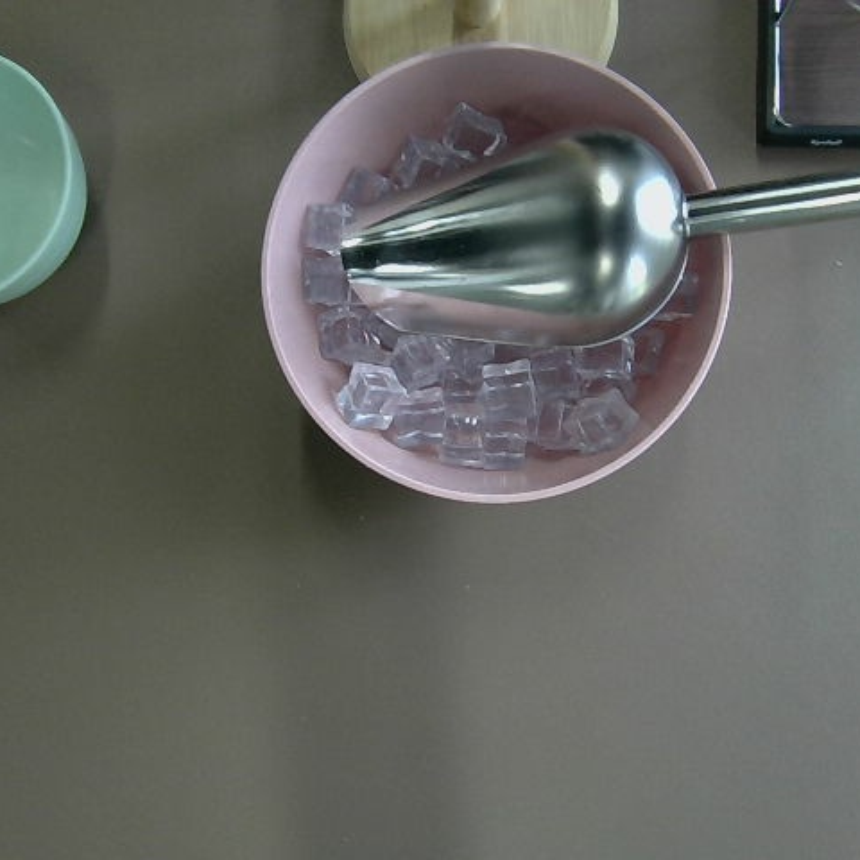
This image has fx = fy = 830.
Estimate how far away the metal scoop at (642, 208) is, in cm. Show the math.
Physical span ≈ 6.9 cm
Edge pixels: (616, 131), (671, 295)
Apparent span = √((671 − 616)² + (295 − 131)²) = 173 px
Depth = focal length × physical span ÷ apparent span = 830 × 6.9 ÷ 173 = 33.1 cm
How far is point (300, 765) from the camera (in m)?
0.43
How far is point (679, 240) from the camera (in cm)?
33.4
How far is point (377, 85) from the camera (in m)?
0.36
